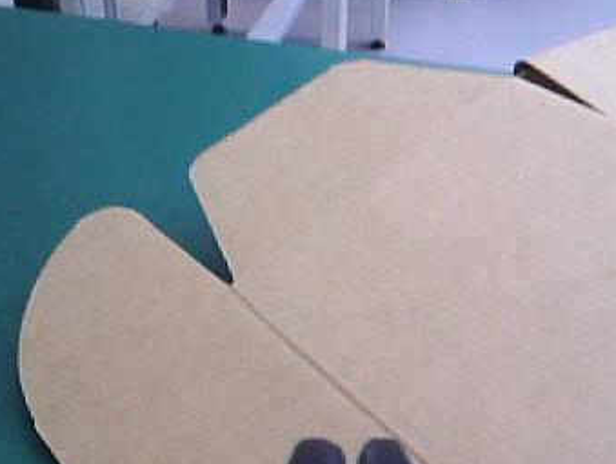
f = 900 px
(1) So which is further, the point at [406, 26] or the point at [26, 239]?
Solution: the point at [406, 26]
(2) So which is further, the point at [395, 453] or the point at [596, 312]?
Solution: the point at [596, 312]
(3) Give an estimate of the distance between the point at [109, 381] and the point at [596, 312]. Answer in inches.
Solution: about 7.9 inches
(4) The point at [473, 342] is how far from the camera in inches?
Solution: about 13.4 inches
(5) Can you tell how far the point at [109, 381] is from the camera in inches?
Solution: about 15.1 inches
